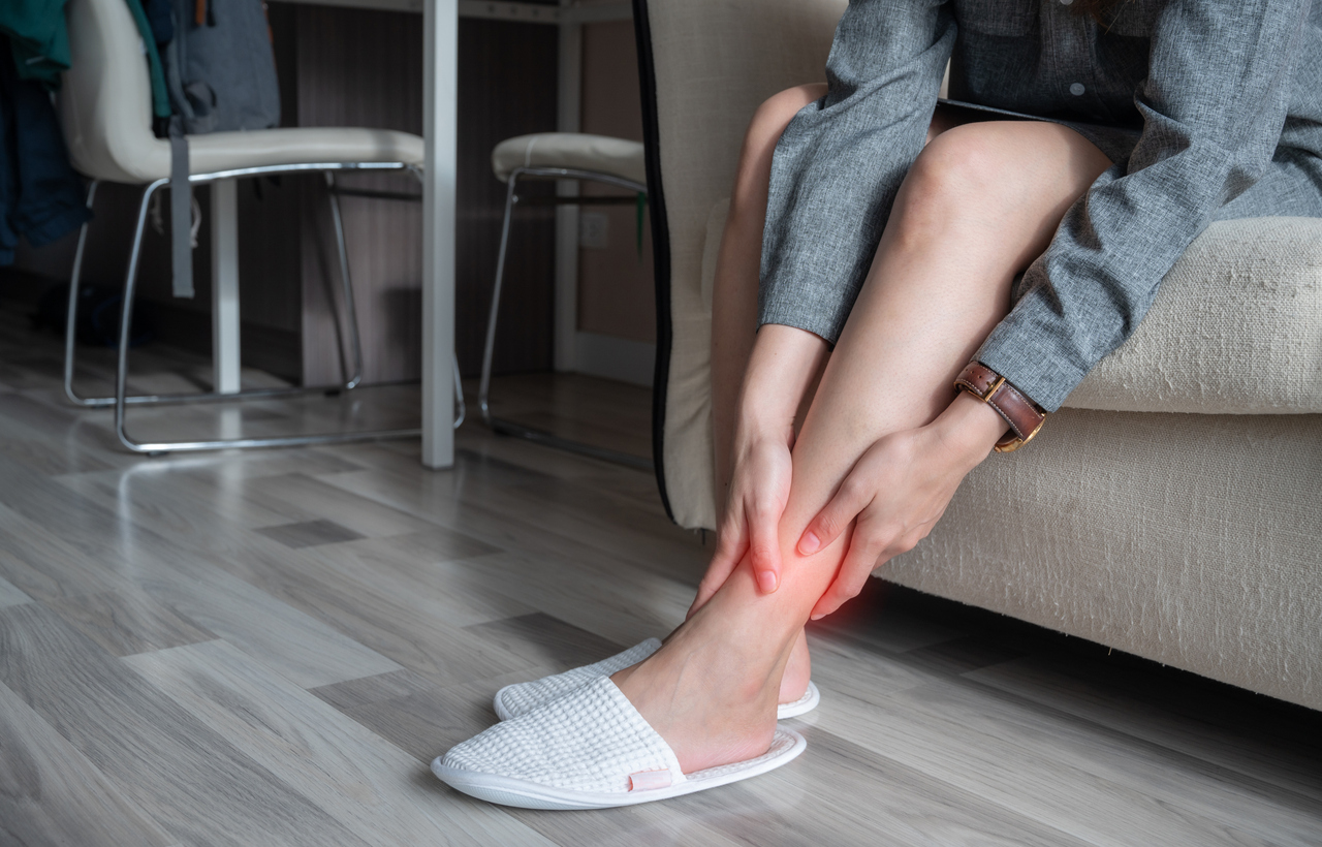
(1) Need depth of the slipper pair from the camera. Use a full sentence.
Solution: The slipper pair has a depth from the camera of 1.20m.
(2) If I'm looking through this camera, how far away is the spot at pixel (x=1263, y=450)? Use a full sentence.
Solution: Seen from the camera, the spot at pixel (x=1263, y=450) lies at a depth of 1.23m.
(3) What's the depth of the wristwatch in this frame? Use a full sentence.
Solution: The wristwatch sits 1.17m from the camera.
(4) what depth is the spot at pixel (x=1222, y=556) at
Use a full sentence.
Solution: The spot at pixel (x=1222, y=556) appears at a camera distance of 1.25m.
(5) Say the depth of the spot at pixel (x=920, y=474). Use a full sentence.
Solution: In this image, the depth of the spot at pixel (x=920, y=474) is roughly 1.18m.
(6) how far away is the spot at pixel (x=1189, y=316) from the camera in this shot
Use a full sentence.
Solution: Measured from the camera, the spot at pixel (x=1189, y=316) is 1.21m away.
